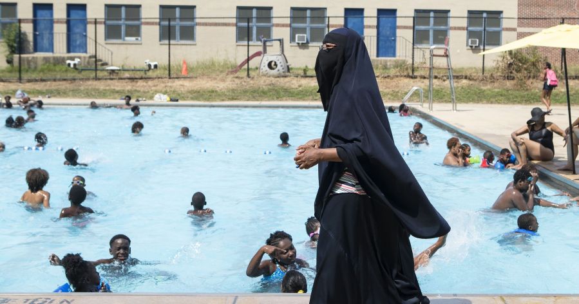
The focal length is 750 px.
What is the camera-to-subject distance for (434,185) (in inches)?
517

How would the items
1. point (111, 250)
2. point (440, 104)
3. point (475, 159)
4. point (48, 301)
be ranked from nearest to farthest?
point (48, 301) → point (111, 250) → point (475, 159) → point (440, 104)

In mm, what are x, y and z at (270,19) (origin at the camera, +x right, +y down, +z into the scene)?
(-975, -6713, 37656)

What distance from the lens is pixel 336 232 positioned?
4227 millimetres

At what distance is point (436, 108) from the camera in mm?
23875

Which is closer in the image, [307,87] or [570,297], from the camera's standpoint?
[570,297]

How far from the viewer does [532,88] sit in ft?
93.2

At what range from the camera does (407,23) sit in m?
37.5

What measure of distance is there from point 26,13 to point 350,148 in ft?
119

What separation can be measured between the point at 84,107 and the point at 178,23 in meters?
14.7

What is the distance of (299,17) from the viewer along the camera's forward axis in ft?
117

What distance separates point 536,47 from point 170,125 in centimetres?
1723

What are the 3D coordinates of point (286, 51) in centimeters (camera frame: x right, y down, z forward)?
(-16, -505, 3766)

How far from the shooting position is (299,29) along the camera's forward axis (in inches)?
1485

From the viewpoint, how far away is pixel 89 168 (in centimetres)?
1453

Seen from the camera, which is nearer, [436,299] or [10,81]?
[436,299]

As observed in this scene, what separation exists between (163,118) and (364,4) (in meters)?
18.1

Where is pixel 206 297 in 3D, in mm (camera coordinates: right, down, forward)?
(-589, 1030, 5293)

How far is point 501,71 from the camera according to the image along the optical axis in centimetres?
3025

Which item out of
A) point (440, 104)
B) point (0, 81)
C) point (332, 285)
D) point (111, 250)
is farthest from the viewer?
point (0, 81)

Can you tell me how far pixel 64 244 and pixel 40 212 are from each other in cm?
147

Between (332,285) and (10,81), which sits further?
(10,81)

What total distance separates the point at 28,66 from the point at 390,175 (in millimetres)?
34328
